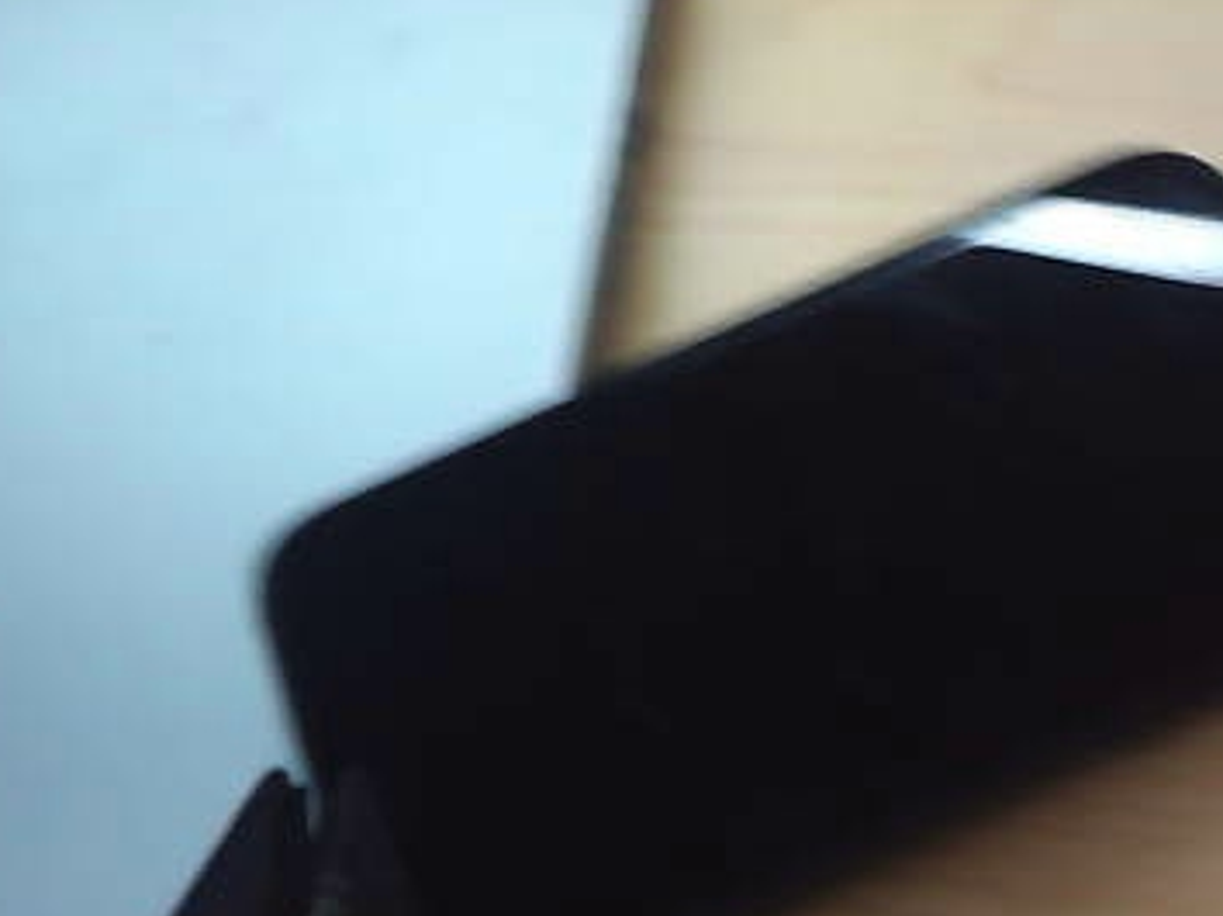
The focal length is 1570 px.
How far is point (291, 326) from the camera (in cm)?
28.6
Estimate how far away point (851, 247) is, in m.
0.280
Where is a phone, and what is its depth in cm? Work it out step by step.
Position in the image: (899, 578)
Endpoints: (759, 315), (987, 796)
Size in the image = sqrt((987 - 759)^2 + (796 - 315)^2) = 532 px
Actual size ≈ 7.6 cm
Distance = focal length * actual size / size in the image = 1570 * 7.6 / 532 = 22.4 cm
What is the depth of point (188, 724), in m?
0.242
